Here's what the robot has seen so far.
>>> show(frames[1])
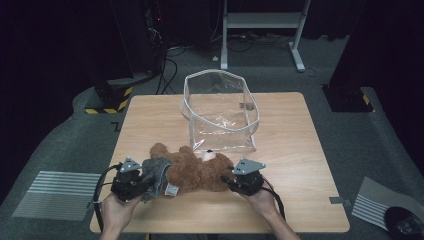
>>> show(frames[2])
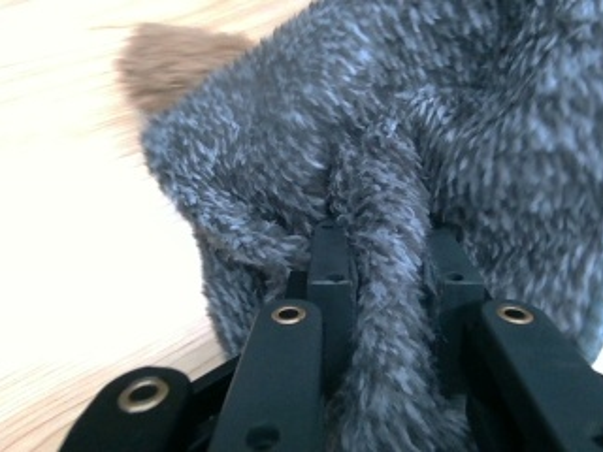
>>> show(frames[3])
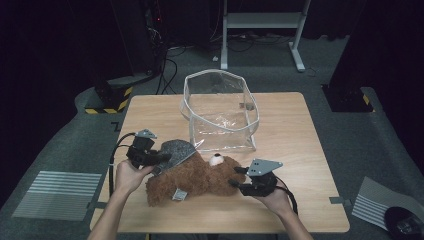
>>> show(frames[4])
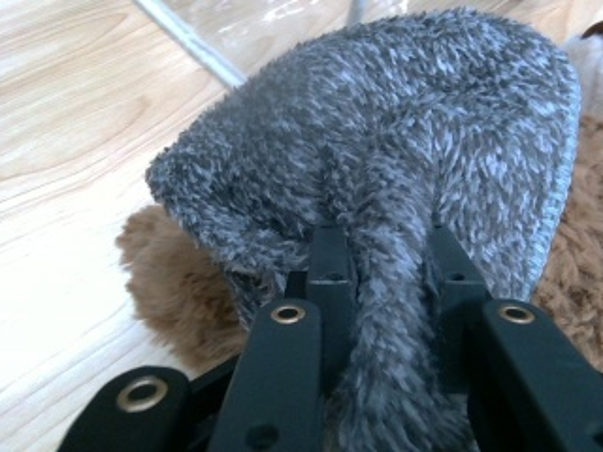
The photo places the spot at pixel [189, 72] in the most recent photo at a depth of 25.4 cm.
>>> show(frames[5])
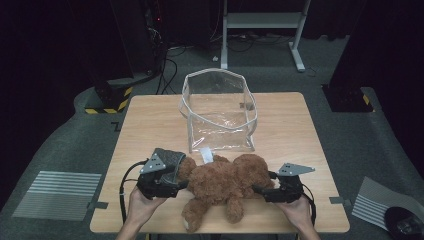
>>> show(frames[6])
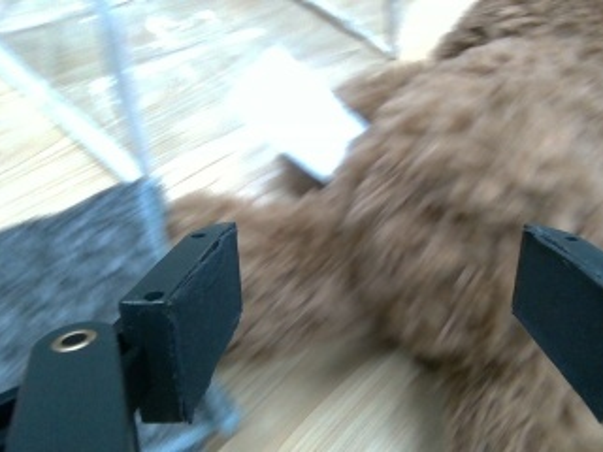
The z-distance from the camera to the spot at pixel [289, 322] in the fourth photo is 7.0 cm.
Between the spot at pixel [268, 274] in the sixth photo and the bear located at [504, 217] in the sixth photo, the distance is 10.4 cm.
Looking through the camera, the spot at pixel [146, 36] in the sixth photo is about 33.9 cm away.
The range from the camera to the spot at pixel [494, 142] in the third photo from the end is 9.9 cm.
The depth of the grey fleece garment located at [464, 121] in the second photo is 10.1 cm.
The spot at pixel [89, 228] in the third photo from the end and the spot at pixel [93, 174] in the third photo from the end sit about 3.1 cm from each other.
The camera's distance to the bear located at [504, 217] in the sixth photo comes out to 15.2 cm.
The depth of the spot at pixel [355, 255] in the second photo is 9.1 cm.
